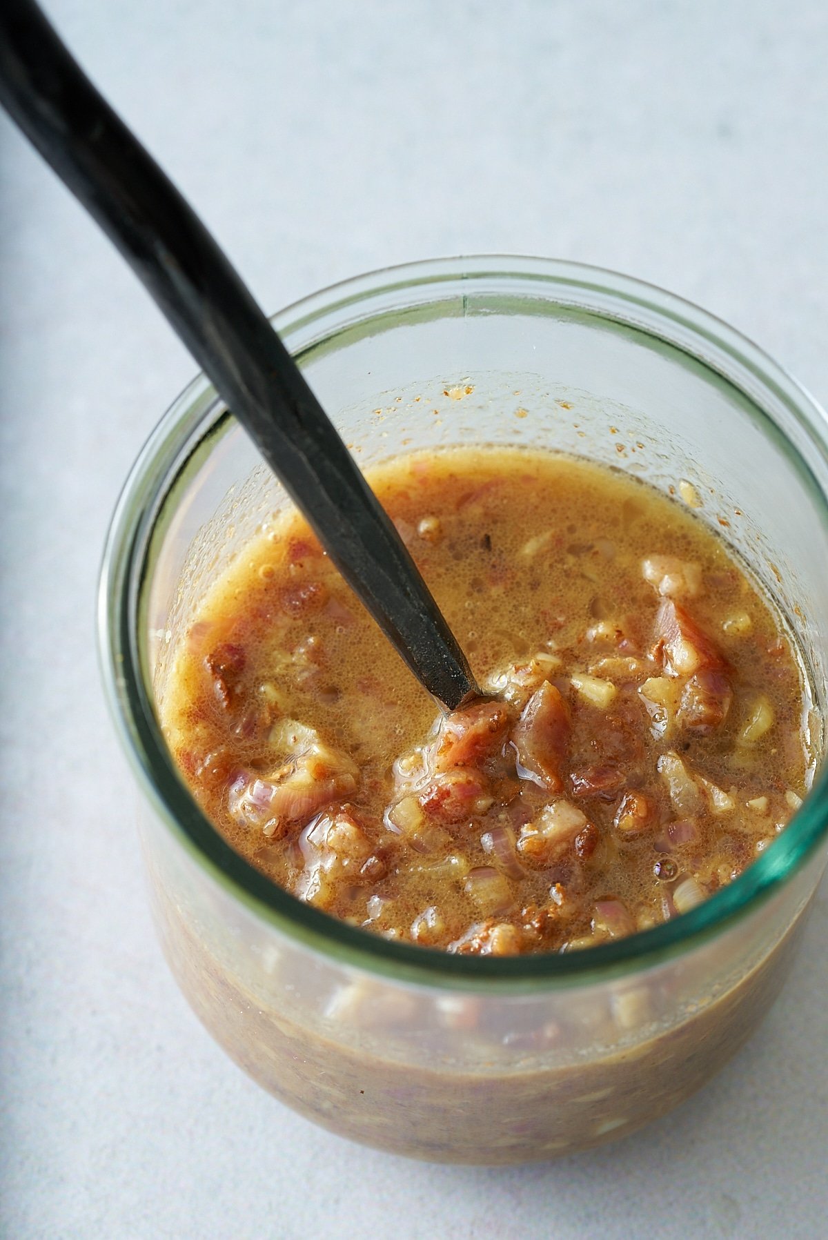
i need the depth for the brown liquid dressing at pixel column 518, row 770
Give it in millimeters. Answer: 250 mm
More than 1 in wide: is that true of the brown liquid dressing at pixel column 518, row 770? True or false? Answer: true
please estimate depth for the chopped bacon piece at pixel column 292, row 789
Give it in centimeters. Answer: 24.9 cm
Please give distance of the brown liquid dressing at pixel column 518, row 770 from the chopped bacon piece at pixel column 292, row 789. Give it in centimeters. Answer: 2.5 cm
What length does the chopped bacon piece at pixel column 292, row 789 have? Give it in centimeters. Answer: 1.5 cm
